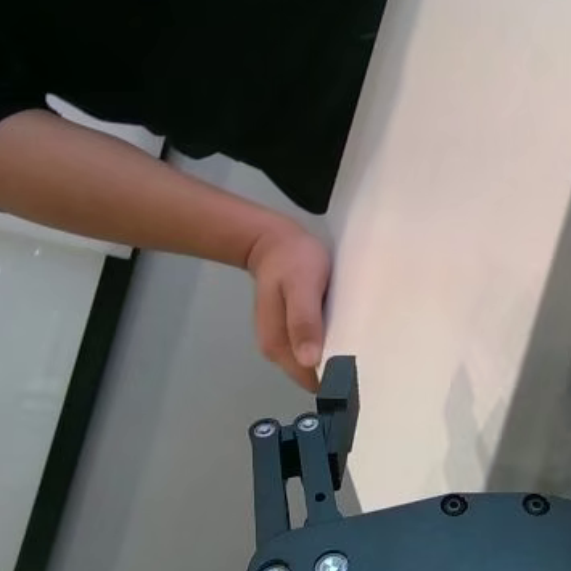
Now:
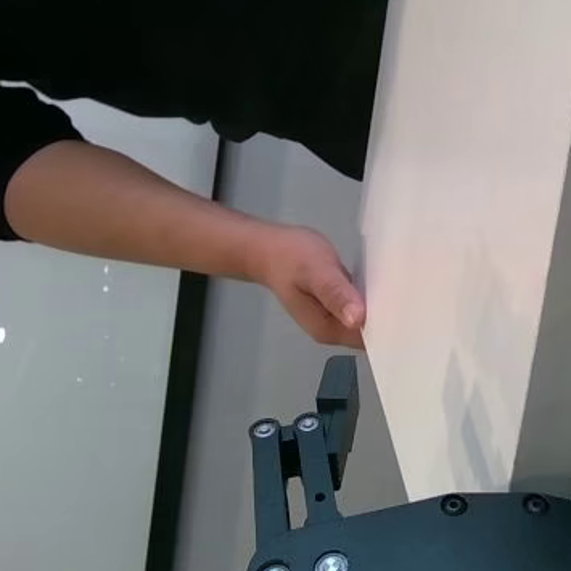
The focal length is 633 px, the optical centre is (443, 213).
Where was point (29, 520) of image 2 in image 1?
out of view
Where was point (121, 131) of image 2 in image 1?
hidden
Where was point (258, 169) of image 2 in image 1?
hidden
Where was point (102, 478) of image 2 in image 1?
out of view
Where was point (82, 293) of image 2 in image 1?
out of view
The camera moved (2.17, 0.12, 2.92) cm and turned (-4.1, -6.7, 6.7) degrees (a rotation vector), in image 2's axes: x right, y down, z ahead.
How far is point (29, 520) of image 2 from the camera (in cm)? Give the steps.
In image 1: out of view, so can't triangulate
Depth by eye ≈ 126.4 cm
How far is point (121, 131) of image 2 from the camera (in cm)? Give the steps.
In image 1: hidden, so can't triangulate
Depth by eye ≈ 121.5 cm
